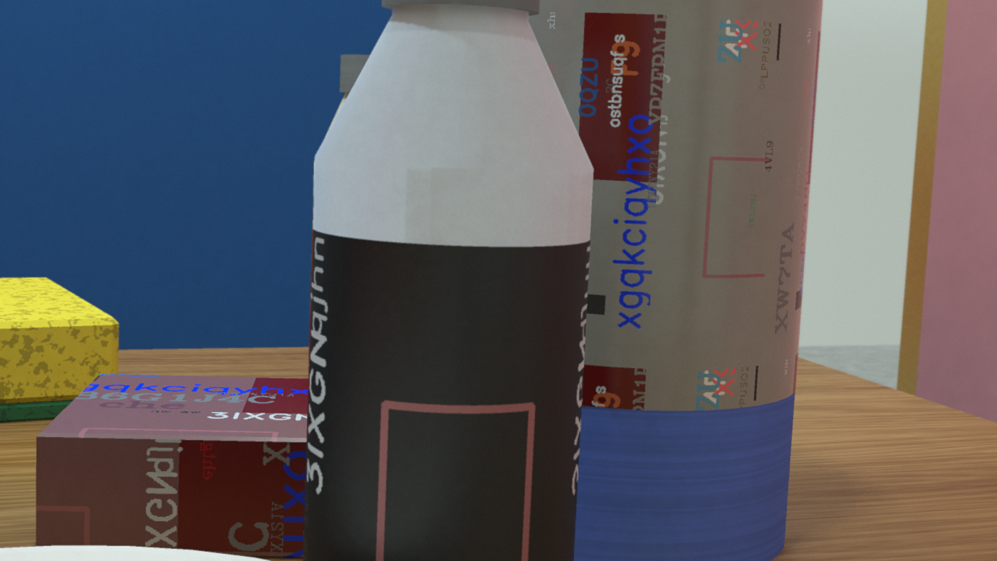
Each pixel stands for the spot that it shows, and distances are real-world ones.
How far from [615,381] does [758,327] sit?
0.037 m

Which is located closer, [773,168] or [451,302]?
[451,302]

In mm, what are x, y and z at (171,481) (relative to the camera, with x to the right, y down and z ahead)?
(-75, 46, 316)

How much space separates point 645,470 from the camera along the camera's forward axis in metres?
0.314

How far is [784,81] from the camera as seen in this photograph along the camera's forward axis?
31.5cm

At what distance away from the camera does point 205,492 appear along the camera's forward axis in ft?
1.041

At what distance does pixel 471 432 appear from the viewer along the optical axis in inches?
9.65

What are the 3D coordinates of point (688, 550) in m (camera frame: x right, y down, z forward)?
(0.044, 0.062, 0.318)

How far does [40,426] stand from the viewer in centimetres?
44.1

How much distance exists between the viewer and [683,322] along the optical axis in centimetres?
31.0

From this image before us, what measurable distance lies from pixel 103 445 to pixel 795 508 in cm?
18.8

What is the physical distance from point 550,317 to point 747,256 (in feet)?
0.266

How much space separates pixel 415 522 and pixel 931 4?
163.1cm

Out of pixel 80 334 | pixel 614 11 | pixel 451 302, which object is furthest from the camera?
pixel 80 334

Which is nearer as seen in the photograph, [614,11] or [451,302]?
[451,302]

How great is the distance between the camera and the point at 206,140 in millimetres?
908

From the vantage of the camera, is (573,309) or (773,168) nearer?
(573,309)

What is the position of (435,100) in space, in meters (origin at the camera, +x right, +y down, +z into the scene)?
(-0.011, -0.032, 0.244)

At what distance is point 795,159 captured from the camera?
32.3cm

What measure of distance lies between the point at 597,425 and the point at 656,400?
1.5 centimetres

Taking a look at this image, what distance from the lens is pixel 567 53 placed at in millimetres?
307

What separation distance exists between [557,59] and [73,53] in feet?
2.097

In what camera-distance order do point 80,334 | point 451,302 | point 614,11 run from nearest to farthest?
point 451,302, point 614,11, point 80,334
